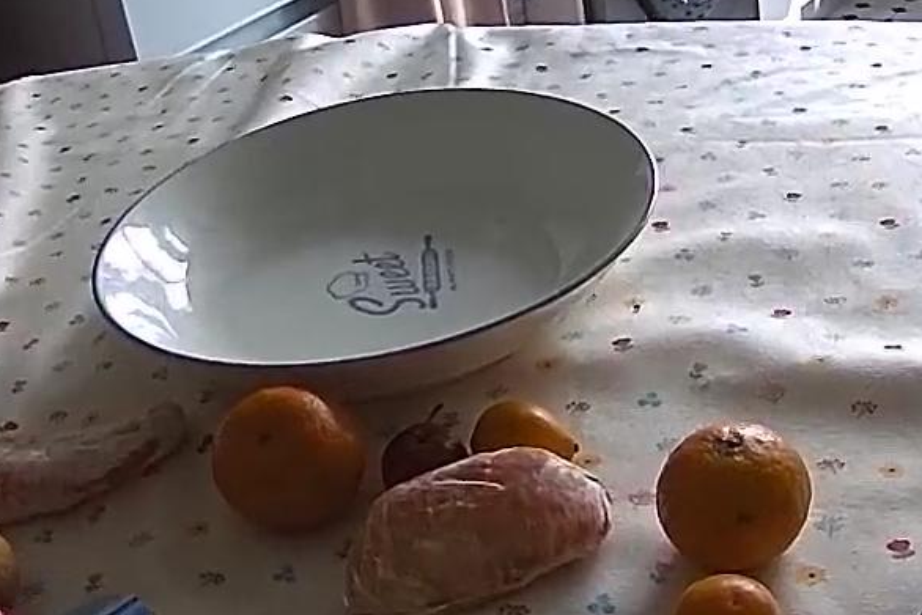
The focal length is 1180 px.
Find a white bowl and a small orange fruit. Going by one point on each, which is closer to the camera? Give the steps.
White bowl: at (181, 293), depth: about 42.7 cm
Small orange fruit: at (527, 427), depth: about 33.0 cm
Depths: 33.0 < 42.7
Answer: small orange fruit
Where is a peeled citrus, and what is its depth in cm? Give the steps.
Position in the image: (480, 537)
Opposite edges: (348, 582), (597, 481)
Size in the image = sqrt((597 - 348)^2 + (582 - 481)^2) = 269 px
Real size: about 7.1 cm
Depth = focal length * real size / size in the image = 1180 * 7.1 / 269 = 31.1 cm
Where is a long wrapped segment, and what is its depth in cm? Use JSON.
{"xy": [63, 466], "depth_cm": 34.1}
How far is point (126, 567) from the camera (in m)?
0.326
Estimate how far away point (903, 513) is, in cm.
30.5
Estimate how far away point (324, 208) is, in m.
0.477
